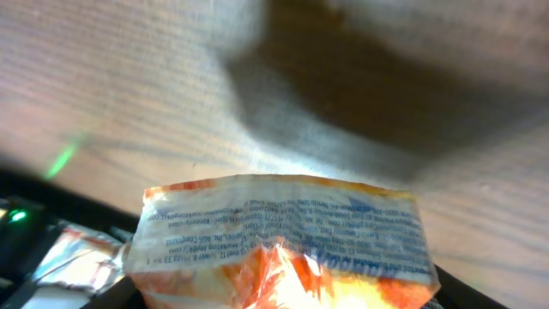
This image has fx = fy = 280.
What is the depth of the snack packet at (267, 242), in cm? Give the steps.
True size ≈ 6.8 cm
Endpoints: (133, 242), (425, 242)
Apparent size = 425 − 133 = 292 px
Depth = focal length × true size / apparent size = 280 × 6.8 / 292 = 6.5 cm
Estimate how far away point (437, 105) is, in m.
0.068
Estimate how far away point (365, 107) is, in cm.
7.6
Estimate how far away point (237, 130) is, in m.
0.105
